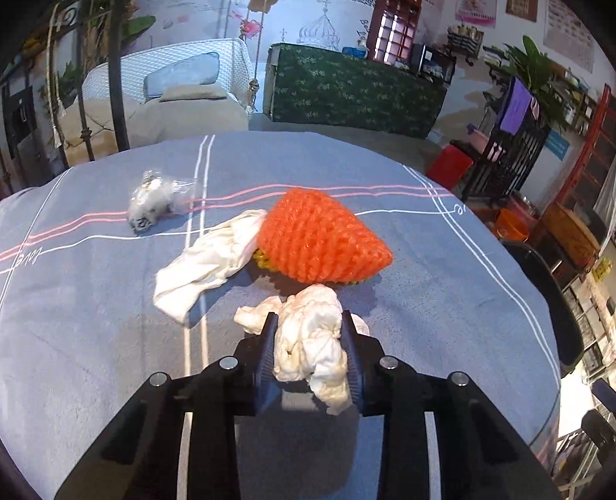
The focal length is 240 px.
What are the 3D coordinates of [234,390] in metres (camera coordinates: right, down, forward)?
(-0.024, 0.045, 0.065)

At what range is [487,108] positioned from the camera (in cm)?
155.2

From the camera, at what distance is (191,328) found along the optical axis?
0.481 feet

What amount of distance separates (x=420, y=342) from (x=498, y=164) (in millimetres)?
2000

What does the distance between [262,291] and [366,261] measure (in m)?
0.08

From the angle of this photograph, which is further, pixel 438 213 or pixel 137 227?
pixel 438 213

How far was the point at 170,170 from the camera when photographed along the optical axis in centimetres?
28.0

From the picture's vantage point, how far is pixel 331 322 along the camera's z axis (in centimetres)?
10.9

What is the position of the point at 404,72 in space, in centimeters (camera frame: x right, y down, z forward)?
(96.8, -182.6, 181.0)

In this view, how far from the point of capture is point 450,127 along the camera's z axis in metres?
2.19

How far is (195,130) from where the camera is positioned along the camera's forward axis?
3.130 ft

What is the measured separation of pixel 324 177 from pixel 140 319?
0.26m

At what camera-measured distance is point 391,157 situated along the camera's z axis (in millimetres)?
1767

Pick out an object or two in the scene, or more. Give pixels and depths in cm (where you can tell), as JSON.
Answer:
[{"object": "orange foam net", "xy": [320, 237]}, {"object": "flat white tissue", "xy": [208, 264], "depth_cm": 16.5}, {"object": "crumpled white tissue wad", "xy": [311, 343], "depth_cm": 9.7}]

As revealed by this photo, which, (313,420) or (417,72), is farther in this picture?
(417,72)

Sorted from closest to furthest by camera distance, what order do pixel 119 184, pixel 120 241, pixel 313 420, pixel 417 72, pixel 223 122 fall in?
pixel 313 420 < pixel 120 241 < pixel 119 184 < pixel 223 122 < pixel 417 72

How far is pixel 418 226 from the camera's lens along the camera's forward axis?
0.26 metres

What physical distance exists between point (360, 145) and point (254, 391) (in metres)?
2.03
